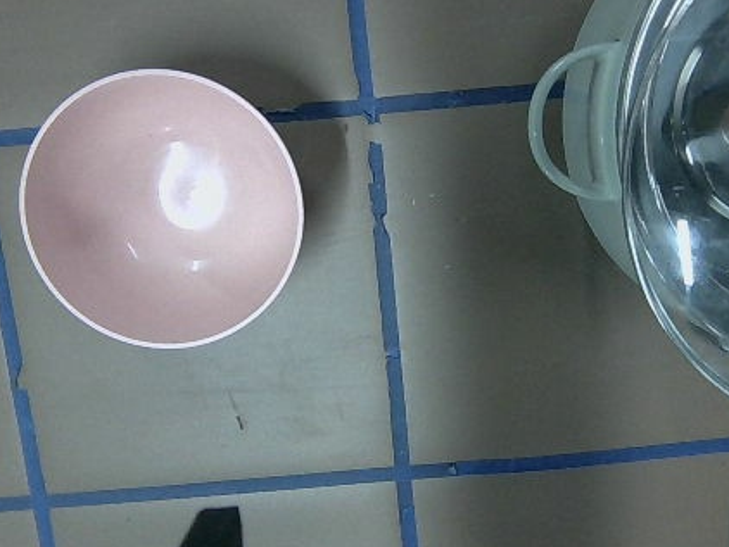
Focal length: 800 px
Compute the norm of the vector from pixel column 242, row 192 to pixel column 588, row 325. (Unit: cm) Number only.
22.8

Estimate the distance that separates pixel column 313, row 52 and the pink bowl at column 159, row 207. (Unit: cm) Number only.
13.1

How distant is pixel column 208, row 87 from pixel column 164, row 323, in cm? Number only.
13.6

From where the camera stands, is pixel column 208, row 87 or pixel column 339, row 235 closer?
pixel column 208, row 87

